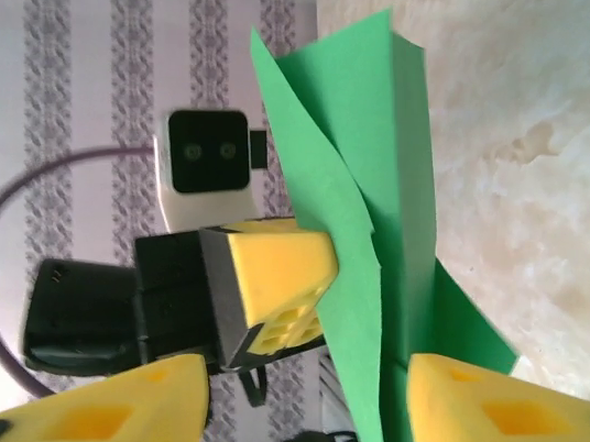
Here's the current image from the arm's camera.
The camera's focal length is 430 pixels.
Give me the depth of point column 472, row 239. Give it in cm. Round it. about 38 centimeters
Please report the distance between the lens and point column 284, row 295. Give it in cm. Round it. about 14 centimeters
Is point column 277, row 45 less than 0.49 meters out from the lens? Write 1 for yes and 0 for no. 0
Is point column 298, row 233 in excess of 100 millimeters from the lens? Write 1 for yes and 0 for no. 1
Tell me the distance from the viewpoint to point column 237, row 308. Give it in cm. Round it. about 15 centimeters
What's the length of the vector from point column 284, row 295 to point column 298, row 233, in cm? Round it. about 2 centimeters
